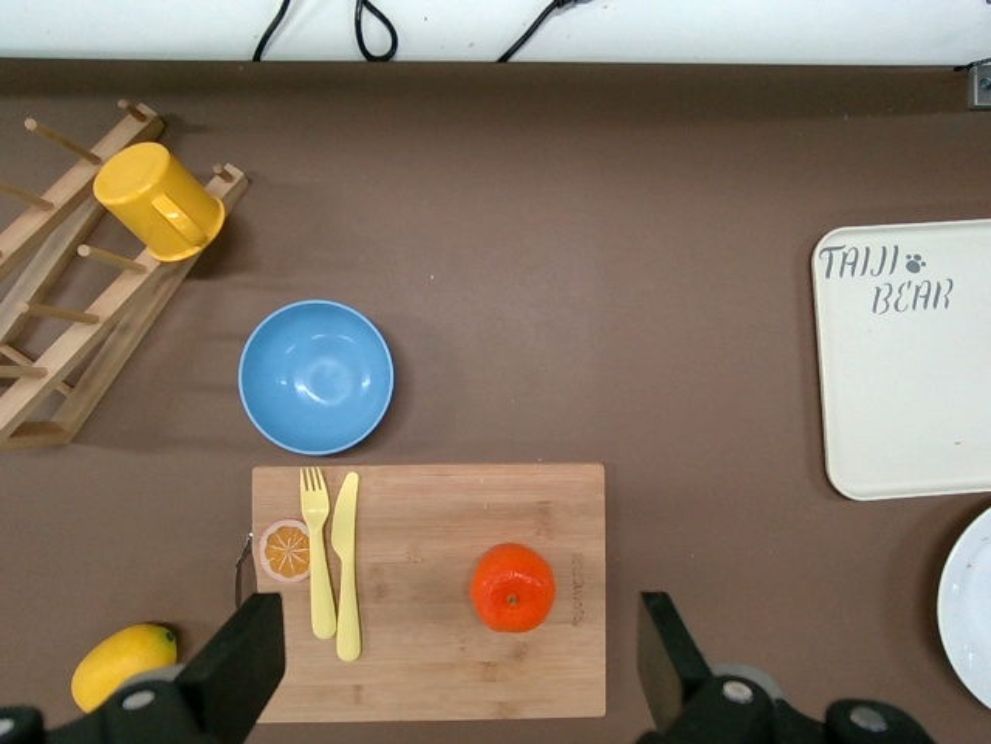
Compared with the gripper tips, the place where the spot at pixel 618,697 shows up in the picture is lower.
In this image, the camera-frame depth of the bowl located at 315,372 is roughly 553mm.
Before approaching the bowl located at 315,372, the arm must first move 161mm left and 33mm up.
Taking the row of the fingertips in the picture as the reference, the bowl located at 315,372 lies above it.
